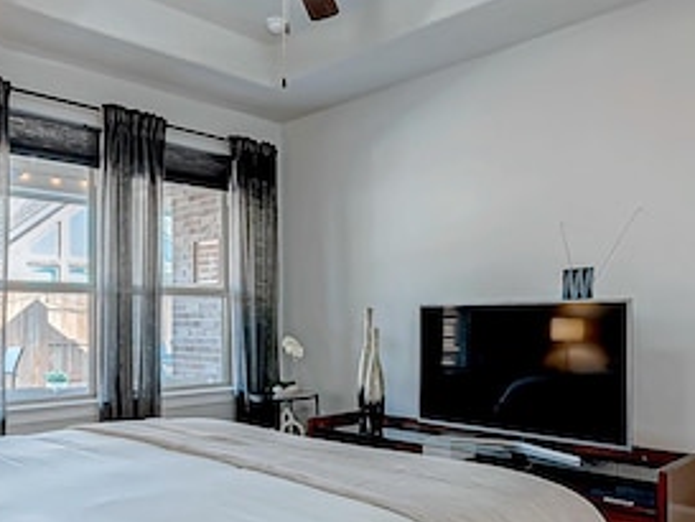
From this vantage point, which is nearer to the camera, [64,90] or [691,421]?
[691,421]

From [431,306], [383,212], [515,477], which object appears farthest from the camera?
[383,212]

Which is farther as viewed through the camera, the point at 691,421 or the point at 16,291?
the point at 16,291

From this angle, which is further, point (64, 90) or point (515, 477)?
point (64, 90)

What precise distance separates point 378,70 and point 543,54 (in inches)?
39.9

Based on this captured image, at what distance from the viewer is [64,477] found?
176 cm

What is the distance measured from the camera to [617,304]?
321cm

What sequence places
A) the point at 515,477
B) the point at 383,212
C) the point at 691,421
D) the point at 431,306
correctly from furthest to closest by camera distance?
the point at 383,212, the point at 431,306, the point at 691,421, the point at 515,477

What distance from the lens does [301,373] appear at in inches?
205

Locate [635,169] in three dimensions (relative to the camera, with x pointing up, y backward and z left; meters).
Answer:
(0.46, -3.64, -1.48)

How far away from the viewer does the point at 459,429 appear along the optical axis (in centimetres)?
388

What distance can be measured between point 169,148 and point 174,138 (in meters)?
0.10

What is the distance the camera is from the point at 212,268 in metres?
4.98

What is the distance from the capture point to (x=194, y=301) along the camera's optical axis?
4.88m

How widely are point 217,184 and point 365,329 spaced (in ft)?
4.92

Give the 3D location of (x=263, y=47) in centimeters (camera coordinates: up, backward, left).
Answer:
(138, -462, 56)

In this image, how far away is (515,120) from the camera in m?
4.11

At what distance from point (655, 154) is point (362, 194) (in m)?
1.96

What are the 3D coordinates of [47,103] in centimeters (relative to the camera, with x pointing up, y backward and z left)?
(92, -411, 179)

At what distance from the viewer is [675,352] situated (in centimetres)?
343

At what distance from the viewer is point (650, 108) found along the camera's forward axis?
11.9ft

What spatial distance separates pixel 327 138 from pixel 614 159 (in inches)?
85.6

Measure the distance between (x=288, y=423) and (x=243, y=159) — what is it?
1942mm
